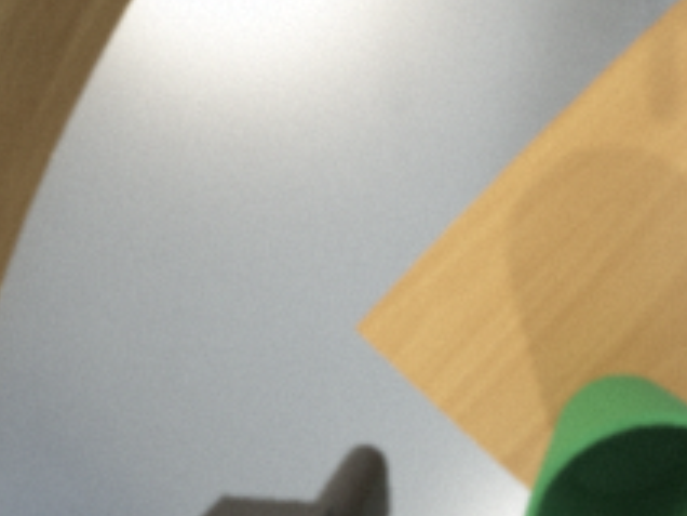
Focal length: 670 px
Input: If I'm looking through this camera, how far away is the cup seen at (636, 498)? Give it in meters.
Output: About 0.23 m
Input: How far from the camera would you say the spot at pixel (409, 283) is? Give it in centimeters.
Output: About 26 cm
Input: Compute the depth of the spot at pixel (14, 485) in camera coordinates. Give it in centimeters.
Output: About 33 cm
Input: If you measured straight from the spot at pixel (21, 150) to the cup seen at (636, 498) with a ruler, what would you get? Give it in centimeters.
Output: About 56 cm
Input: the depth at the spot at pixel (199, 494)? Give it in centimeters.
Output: About 30 cm
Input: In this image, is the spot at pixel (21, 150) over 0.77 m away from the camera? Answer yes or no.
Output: No
